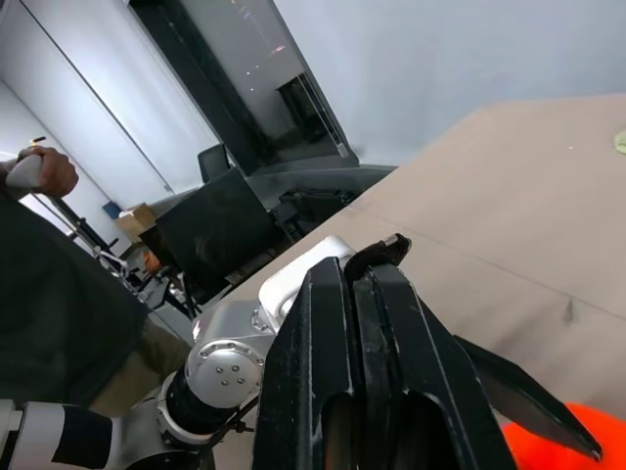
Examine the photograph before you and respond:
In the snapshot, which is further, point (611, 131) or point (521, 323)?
point (611, 131)

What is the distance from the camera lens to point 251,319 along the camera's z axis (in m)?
0.276

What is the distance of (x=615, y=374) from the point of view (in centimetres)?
28.0

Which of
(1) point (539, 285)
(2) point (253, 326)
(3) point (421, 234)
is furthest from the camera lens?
(3) point (421, 234)

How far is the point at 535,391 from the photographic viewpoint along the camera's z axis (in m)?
0.097

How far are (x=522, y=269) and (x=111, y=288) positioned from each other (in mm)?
850

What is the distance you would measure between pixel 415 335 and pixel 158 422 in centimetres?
31.9

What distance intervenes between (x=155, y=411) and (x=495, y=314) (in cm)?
32.7

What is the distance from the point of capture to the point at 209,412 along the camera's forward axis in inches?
11.29

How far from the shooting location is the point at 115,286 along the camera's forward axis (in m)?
0.910

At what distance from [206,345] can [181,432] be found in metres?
0.092

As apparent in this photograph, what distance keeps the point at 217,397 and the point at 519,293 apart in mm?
302

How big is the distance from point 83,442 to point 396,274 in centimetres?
33.6

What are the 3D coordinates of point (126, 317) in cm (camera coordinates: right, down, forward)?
(-42.0, 19.4, 89.1)

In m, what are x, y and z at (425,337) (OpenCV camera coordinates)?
(0.020, 0.017, 0.064)

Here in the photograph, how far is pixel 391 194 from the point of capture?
2.388ft

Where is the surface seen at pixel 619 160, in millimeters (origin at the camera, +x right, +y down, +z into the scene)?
(373, -89, 454)

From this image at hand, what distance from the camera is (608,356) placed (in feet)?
0.958

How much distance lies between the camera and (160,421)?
0.311 m

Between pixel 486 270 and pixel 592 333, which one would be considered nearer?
pixel 592 333

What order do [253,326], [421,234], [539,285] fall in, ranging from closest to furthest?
[253,326] → [539,285] → [421,234]

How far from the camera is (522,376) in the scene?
0.329ft
